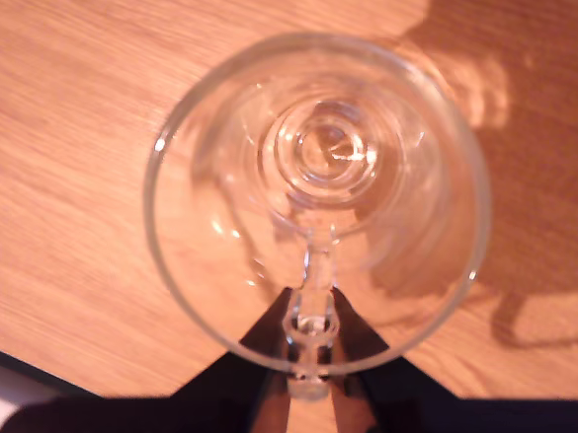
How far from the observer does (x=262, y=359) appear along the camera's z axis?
91mm

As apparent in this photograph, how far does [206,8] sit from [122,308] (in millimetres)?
144

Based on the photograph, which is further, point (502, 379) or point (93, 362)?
point (93, 362)

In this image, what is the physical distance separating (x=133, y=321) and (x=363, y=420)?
0.168 metres

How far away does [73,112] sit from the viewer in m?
0.198

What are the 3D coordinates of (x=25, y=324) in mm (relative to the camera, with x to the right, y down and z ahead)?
(-133, 54, 233)

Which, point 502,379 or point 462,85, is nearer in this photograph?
point 462,85

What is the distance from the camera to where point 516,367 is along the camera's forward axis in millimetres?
206

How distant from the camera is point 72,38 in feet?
0.618

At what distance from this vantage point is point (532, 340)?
202 mm

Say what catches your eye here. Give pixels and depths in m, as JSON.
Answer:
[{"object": "cup", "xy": [321, 152], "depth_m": 0.180}]

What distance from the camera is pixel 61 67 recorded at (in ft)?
0.631

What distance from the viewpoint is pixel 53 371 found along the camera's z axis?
0.785ft

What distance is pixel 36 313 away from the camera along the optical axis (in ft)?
0.755

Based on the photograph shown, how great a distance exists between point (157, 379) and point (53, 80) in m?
0.150

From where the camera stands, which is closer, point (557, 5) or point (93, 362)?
point (557, 5)

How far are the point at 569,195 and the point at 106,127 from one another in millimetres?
197

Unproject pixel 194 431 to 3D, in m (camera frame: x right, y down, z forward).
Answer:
(-0.011, 0.025, 0.054)
